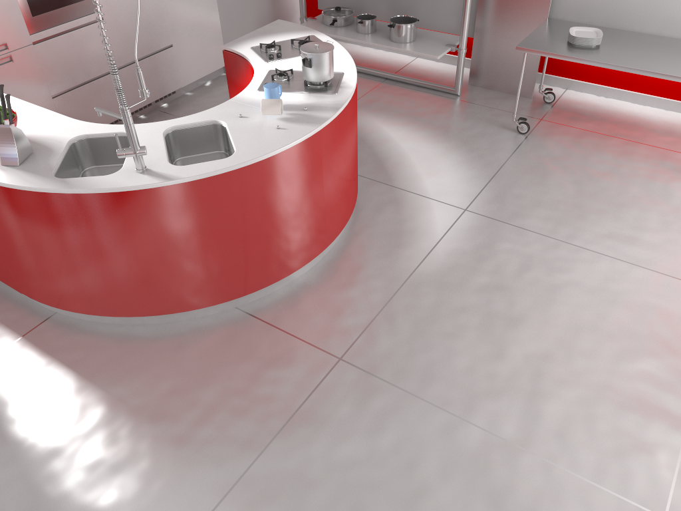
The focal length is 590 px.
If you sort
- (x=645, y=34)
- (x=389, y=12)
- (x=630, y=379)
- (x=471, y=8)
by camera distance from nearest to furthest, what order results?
1. (x=630, y=379)
2. (x=645, y=34)
3. (x=471, y=8)
4. (x=389, y=12)

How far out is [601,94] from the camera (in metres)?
5.13

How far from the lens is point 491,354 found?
2.93 metres

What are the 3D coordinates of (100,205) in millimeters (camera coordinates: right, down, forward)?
(-1062, -222, 2612)

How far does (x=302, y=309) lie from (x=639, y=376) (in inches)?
67.0

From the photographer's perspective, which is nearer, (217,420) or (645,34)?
(217,420)

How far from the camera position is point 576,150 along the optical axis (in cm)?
444

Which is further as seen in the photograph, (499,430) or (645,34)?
(645,34)

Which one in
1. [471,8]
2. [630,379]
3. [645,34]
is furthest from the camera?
[471,8]

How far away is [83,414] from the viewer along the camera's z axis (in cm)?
271

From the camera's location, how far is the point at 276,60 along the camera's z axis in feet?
11.9

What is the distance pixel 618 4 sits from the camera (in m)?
4.43

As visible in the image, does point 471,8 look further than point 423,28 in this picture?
No

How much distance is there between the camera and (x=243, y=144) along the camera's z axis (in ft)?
9.29

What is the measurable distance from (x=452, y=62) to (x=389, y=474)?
4.41m

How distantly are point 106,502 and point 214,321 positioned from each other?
1.04 meters

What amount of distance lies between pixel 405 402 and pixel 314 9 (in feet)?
16.1

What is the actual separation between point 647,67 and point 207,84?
3689 millimetres

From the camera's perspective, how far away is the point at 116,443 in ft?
8.50

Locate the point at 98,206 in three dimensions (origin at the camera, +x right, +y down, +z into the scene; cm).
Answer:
(-107, -22, 262)

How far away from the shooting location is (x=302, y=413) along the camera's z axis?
2687 mm

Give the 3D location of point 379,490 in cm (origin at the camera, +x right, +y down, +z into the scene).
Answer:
(16, 95, 239)

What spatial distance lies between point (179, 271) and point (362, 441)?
120 cm
